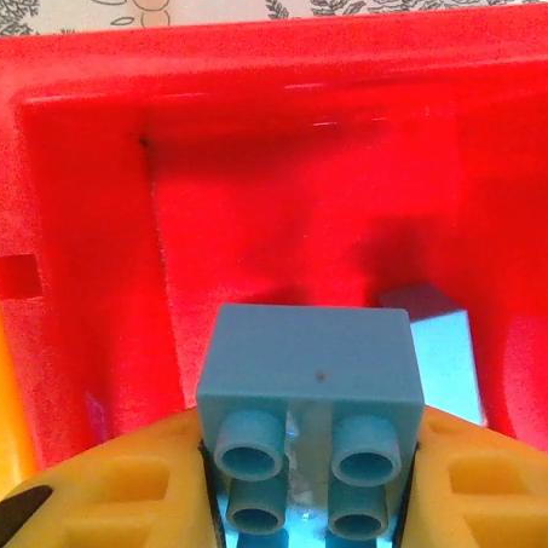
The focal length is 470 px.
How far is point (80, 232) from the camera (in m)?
0.091
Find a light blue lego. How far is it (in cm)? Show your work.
Location: (311, 393)
Endpoints: (203, 426), (419, 426)
Size in the image = 419 - 203 = 216 px
True size ≈ 3.1 cm
Distance from the camera = focal length · true size / size in the image = 470 · 3.1 / 216 = 6.7 cm
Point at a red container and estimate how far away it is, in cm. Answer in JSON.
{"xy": [166, 176], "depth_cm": 14.3}
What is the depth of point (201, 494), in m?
0.061
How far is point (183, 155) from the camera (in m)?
0.143
